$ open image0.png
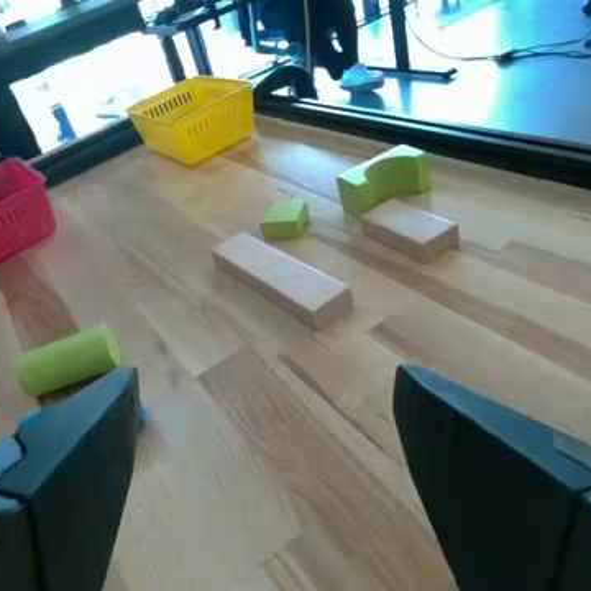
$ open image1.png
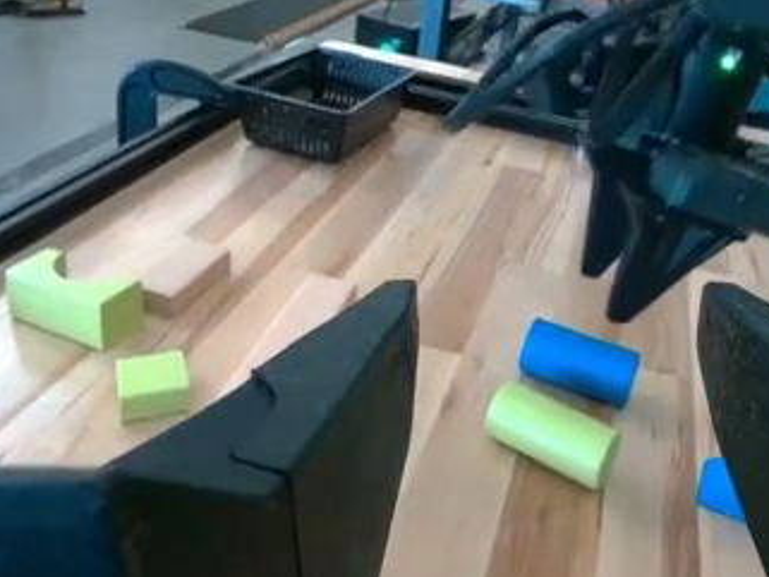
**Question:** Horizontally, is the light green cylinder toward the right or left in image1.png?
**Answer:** right

